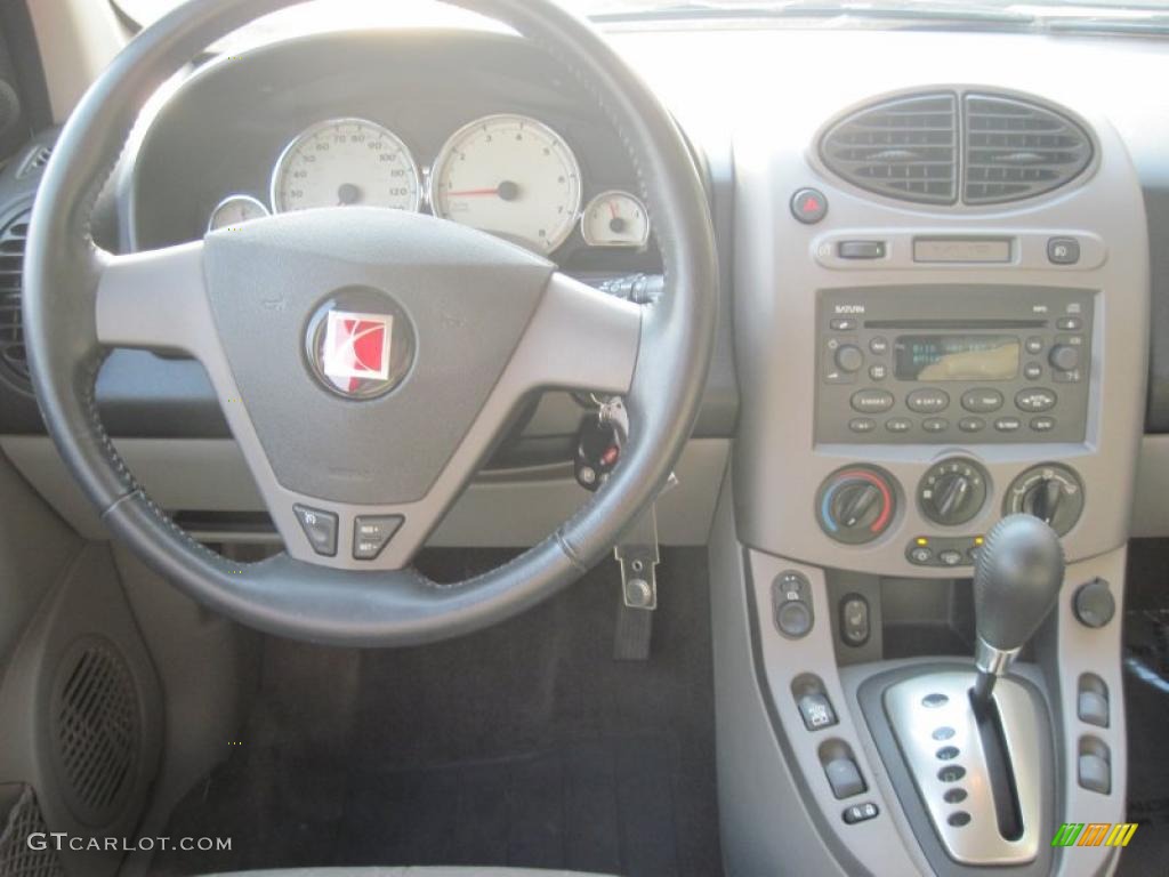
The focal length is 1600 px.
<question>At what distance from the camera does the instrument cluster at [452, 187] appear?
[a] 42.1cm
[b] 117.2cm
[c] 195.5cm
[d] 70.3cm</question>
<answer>[b]</answer>
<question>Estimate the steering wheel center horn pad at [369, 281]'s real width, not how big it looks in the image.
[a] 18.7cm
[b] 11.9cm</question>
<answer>[a]</answer>
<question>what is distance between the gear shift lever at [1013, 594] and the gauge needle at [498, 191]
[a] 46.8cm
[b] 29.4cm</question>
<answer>[a]</answer>
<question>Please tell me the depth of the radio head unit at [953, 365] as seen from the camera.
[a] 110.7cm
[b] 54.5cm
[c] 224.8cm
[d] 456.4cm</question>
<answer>[a]</answer>
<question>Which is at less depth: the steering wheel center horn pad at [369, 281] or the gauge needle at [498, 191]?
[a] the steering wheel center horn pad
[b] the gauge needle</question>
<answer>[a]</answer>
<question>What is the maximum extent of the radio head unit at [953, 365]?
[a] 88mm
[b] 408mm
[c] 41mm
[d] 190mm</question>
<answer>[d]</answer>
